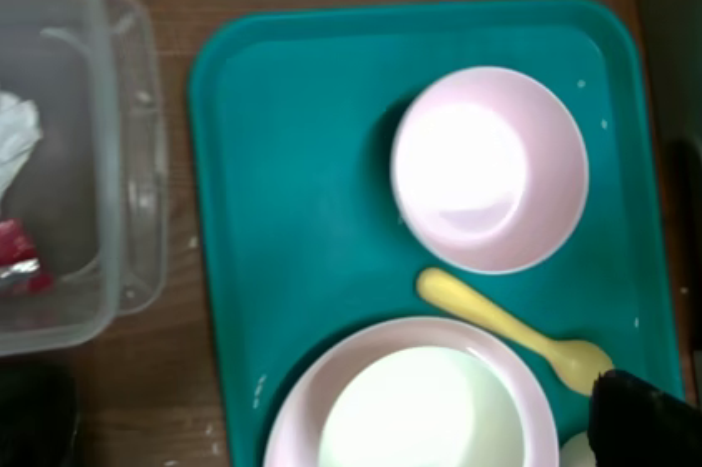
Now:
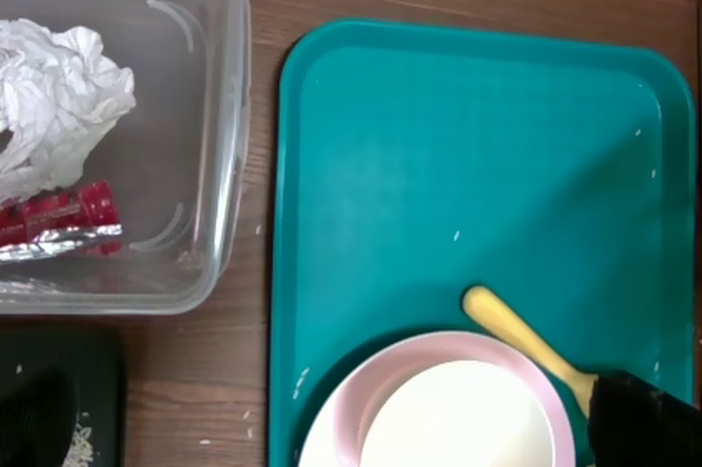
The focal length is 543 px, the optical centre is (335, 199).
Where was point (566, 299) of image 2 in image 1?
[528, 268]
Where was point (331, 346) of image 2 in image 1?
[285, 350]
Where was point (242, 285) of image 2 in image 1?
[185, 300]
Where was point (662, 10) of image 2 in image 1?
out of view
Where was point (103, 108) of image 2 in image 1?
[11, 145]
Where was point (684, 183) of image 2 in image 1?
[638, 129]
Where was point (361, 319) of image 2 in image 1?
[312, 319]
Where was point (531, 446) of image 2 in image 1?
[510, 423]
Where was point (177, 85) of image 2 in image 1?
[87, 110]
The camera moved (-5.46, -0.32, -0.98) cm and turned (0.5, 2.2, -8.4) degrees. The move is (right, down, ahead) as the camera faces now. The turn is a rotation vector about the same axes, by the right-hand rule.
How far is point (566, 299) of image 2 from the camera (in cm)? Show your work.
In image 1: (528, 268)
Lens distortion: small
Without the rotation = (528, 268) rotated by (-0.5, -2.2, 8.4) degrees = (493, 298)
Disparity in x = 493 - 566 = -73 px
Pixels from centre = 493 - 335 = 158 px
Depth = (focal length * move right - pixels from centre * move ahead) / disparity = (543 * (-5.46) - 158 * (-0.98)) / (-73) = (-2964.78 - (-154.84)) / (-73) = -2809.94 / (-73) = 38.5 cm
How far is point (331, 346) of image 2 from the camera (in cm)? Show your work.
In image 1: (285, 350)
Lens distortion: small
Without the rotation = (285, 350) rotated by (-0.5, -2.2, 8.4) degrees = (242, 345)
Disparity in x = 242 - 331 = -89 px
Pixels from centre = 242 - 335 = -93 px
Depth = (focal length * move right - pixels from centre * move ahead) / disparity = (543 * (-5.46) - (-93) * (-0.98)) / (-89) = (-2964.78 - 91.14) / (-89) = -3055.92 / (-89) = 34.3 cm
